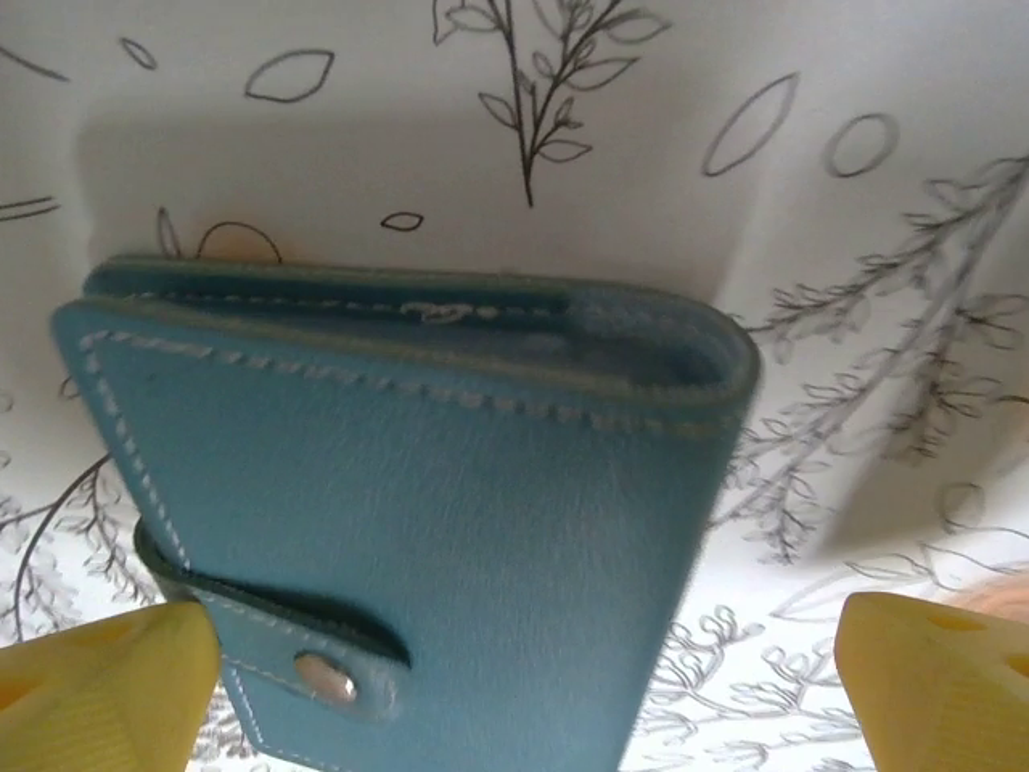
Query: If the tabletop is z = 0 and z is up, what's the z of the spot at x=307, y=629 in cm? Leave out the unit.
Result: 2.2
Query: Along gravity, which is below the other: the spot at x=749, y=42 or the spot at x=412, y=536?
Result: spot at x=749, y=42
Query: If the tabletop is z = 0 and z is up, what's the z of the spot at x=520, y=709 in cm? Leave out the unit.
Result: 2.3
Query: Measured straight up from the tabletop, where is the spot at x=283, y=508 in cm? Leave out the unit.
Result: 1.9
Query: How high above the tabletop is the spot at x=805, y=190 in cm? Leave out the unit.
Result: 0.0
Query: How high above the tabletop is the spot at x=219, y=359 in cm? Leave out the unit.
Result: 1.7
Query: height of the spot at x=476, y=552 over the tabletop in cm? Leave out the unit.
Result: 2.2
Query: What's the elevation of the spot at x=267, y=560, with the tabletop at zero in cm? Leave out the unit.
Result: 1.9
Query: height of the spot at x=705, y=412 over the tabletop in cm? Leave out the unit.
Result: 2.1
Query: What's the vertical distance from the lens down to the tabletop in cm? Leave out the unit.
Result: 6.6
